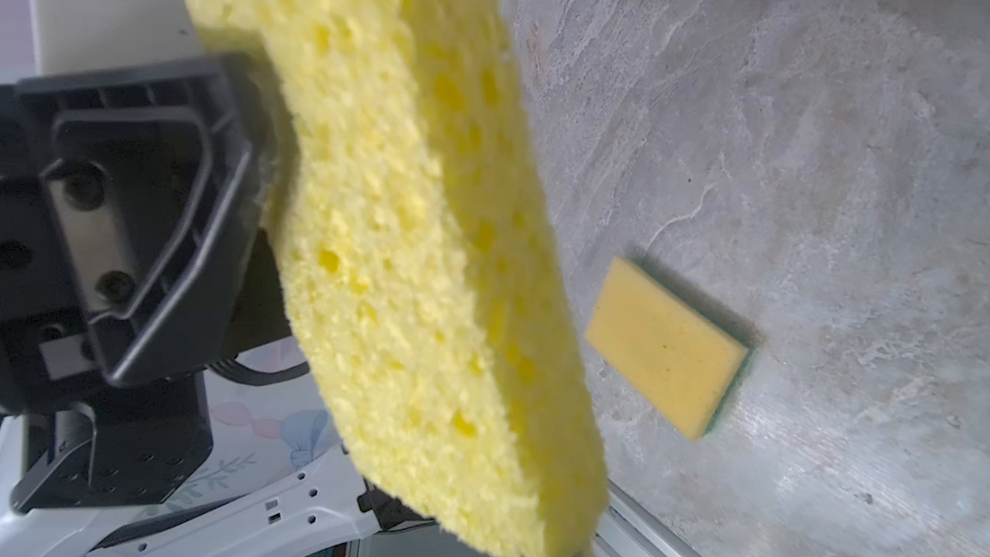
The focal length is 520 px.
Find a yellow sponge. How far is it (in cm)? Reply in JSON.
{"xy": [663, 346], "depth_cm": 35.8}
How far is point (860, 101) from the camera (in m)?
0.283
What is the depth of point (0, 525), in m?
0.237
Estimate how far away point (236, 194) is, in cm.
9.2
